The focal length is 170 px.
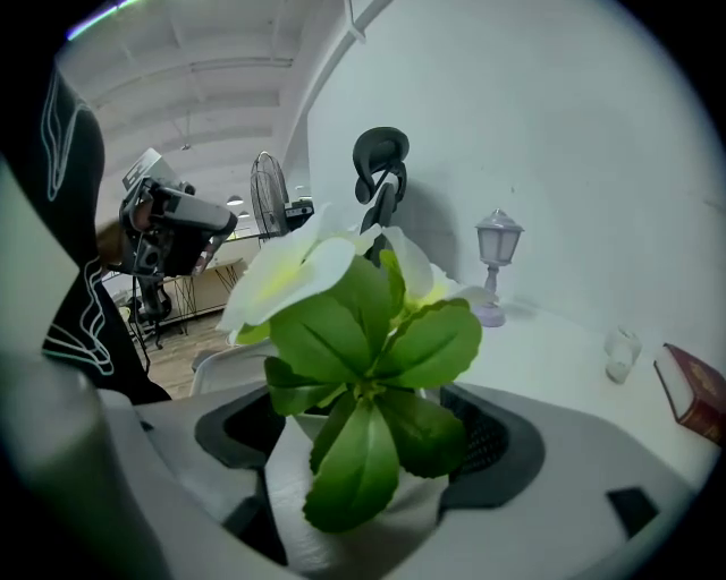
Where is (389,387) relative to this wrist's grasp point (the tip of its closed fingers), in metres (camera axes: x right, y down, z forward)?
(0.021, 0.000, -0.019)

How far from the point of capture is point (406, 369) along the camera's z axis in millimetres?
86

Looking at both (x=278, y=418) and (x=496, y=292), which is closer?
(x=278, y=418)

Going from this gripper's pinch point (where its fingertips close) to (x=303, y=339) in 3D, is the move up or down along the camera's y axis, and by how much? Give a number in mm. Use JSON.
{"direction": "up", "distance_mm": 30}

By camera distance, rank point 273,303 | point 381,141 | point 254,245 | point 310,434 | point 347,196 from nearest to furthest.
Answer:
point 273,303
point 310,434
point 381,141
point 347,196
point 254,245

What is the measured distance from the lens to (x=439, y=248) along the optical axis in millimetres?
498

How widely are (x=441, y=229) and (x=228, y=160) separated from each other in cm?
516.8

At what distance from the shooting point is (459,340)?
0.273 ft

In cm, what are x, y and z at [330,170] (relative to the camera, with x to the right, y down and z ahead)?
(-22.5, -84.0, 100.9)

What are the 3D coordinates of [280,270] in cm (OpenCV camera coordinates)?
(-4.6, -1.3, 8.9)

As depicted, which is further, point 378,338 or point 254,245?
point 254,245

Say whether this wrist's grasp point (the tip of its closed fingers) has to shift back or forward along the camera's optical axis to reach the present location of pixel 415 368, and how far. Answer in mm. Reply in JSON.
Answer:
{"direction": "back", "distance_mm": 22}

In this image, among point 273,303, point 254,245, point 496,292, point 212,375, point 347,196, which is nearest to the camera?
point 273,303

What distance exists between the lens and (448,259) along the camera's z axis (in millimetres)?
479

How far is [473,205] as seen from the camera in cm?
36.8

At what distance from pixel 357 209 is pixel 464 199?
587 millimetres

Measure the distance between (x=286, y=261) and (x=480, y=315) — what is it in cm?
30.8

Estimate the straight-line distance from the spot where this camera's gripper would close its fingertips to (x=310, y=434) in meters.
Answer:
0.081

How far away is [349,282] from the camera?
86 millimetres

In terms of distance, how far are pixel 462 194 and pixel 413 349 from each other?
0.484 meters

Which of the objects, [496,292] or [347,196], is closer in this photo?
[496,292]

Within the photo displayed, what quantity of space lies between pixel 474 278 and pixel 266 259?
0.485 metres

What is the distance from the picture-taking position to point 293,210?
87.2 cm

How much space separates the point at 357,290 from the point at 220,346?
189.1 cm

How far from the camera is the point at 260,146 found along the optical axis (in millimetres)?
2833

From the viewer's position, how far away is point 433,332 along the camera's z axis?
3.35 inches

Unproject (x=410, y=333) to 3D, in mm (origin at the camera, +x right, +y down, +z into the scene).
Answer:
(24, 21, 86)
